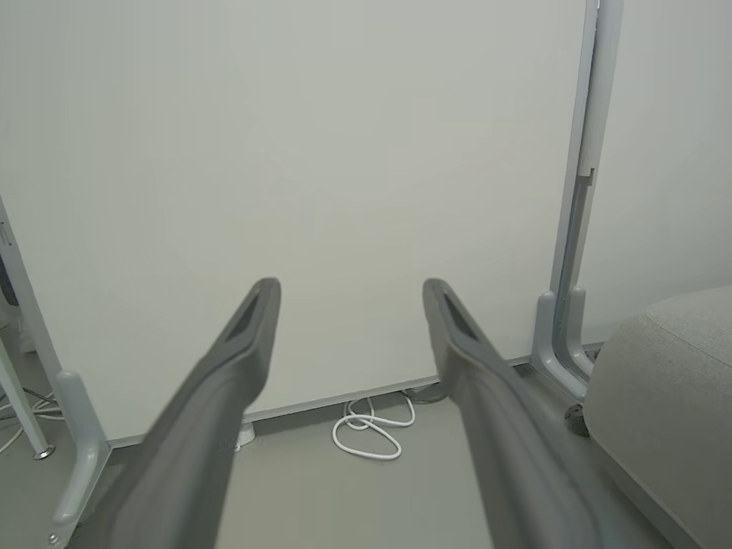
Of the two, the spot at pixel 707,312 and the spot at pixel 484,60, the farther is the spot at pixel 484,60.
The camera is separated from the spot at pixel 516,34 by 0.61 m.
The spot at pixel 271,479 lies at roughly 0.70 m from the camera.
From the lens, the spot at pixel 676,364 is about 0.47 m away.
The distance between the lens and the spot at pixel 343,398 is 0.79 m.
